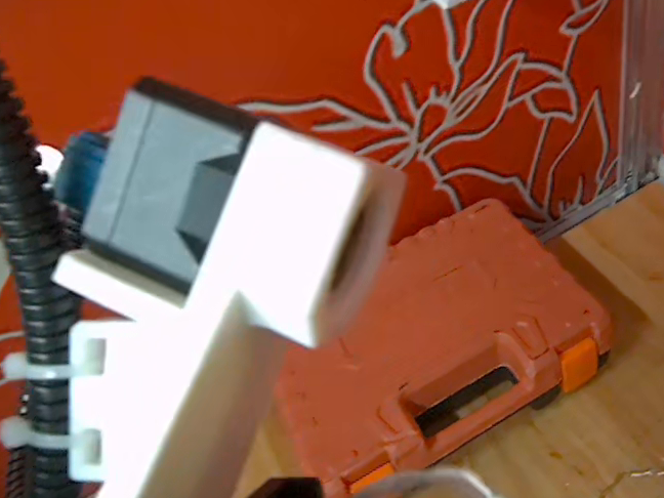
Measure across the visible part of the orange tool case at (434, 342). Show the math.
Physical span ≈ 26.1 cm
Edge pixels: (284, 421), (567, 273)
Apparent span = √((567 - 284)² + (421 - 273)²) = 319 px
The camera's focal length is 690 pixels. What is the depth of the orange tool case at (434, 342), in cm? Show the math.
Distance from the camera = focal length · physical span / apparent span = 690 · 26.1 / 319 = 56.5 cm
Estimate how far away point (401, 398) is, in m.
0.537
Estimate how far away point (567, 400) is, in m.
0.577
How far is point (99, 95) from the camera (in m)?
0.463
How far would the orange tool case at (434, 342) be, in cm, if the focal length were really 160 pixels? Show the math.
Distance from the camera = focal length · physical span / apparent span = 160 · 26.1 / 319 = 13.1 cm
